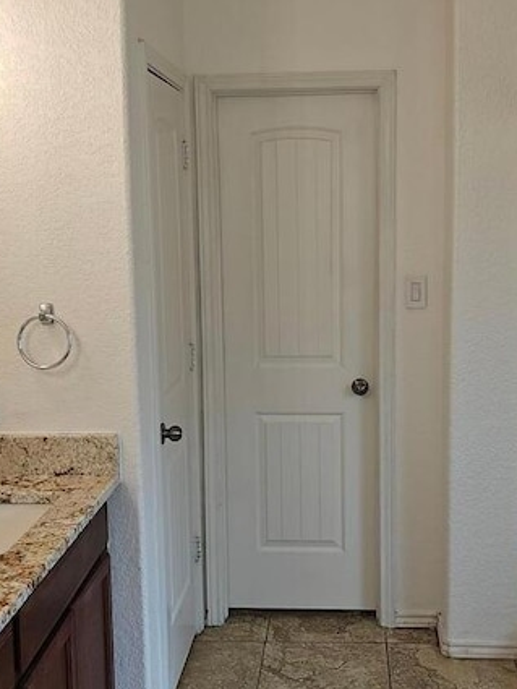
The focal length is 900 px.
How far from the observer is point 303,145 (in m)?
3.34

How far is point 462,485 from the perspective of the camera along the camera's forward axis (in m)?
3.17

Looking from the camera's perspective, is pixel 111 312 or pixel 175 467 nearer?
pixel 111 312

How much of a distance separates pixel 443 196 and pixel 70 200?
1.41m

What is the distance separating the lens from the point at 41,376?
8.19ft

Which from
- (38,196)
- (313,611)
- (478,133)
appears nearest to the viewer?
(38,196)

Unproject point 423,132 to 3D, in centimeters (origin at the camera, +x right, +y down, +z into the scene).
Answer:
(59, -76, 320)

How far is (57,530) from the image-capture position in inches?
80.8

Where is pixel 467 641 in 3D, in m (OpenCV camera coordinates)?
(0.75, 1.06, 3.22)

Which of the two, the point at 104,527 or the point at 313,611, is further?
the point at 313,611

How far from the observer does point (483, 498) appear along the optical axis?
3173 millimetres

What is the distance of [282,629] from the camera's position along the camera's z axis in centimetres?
346

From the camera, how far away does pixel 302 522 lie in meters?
3.55

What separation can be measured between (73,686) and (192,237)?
5.43 feet

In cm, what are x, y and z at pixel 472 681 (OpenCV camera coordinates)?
(73, 114, 306)

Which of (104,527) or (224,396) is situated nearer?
(104,527)

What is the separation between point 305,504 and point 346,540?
0.70 ft

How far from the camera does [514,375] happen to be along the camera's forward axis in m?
3.10

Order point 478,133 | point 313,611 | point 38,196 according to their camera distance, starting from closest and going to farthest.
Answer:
point 38,196
point 478,133
point 313,611

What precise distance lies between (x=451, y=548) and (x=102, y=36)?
2066mm

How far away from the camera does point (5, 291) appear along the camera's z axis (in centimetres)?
247

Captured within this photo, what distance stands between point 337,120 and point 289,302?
2.29 ft

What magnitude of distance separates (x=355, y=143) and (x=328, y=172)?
5.8 inches
